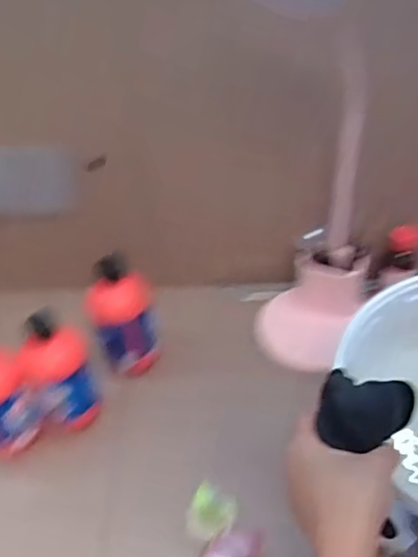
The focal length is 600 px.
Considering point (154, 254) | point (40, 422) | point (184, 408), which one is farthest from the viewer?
point (154, 254)

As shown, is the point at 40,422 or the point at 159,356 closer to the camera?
the point at 40,422

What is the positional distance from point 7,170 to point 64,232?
110 millimetres

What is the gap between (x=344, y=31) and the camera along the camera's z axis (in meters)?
0.567

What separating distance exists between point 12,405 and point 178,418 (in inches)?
7.90

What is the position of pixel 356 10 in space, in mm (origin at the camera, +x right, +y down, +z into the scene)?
(120, -214, 540)

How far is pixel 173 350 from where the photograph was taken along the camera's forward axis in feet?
2.475

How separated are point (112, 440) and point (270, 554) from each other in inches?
9.80

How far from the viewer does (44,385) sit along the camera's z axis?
64.3 centimetres

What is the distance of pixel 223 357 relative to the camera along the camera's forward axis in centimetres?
76.1

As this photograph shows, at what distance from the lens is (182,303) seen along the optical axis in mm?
793

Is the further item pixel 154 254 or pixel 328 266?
pixel 154 254

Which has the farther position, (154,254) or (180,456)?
(154,254)

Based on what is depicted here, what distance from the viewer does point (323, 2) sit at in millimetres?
532

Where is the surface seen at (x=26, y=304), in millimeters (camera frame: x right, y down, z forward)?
(-279, 43, 922)

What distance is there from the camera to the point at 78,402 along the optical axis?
677mm

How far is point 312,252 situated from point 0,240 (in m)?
0.423

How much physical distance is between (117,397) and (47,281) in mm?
243

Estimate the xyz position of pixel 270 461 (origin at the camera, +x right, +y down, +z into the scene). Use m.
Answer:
(0.069, 0.208, 0.663)

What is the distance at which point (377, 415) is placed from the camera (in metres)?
0.421

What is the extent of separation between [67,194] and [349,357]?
16.44 inches

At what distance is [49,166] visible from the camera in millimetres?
755

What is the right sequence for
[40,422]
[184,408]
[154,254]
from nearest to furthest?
[40,422], [184,408], [154,254]
